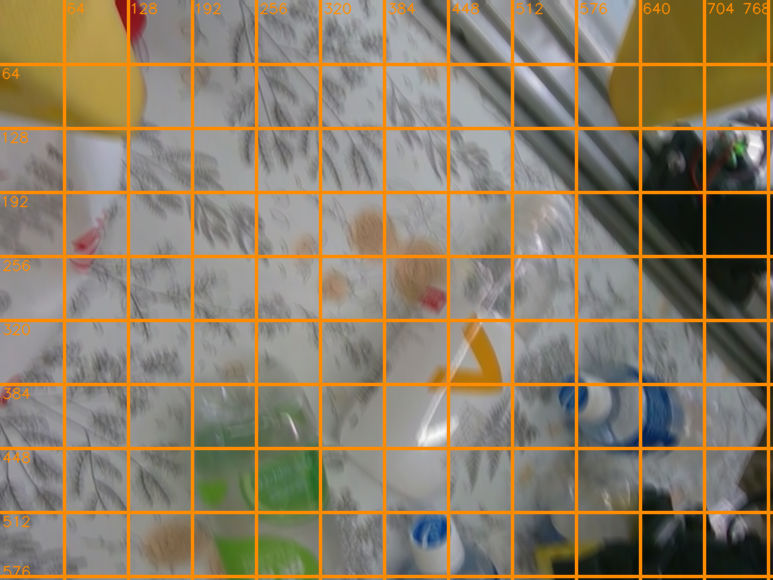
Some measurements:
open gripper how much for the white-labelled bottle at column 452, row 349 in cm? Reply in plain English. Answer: Just about 6.2 centimetres.
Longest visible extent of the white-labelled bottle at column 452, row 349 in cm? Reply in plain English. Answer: It's about 18.7 centimetres long.
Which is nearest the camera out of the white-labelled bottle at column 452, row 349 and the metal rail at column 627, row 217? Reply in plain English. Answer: Looks like the white-labelled bottle.
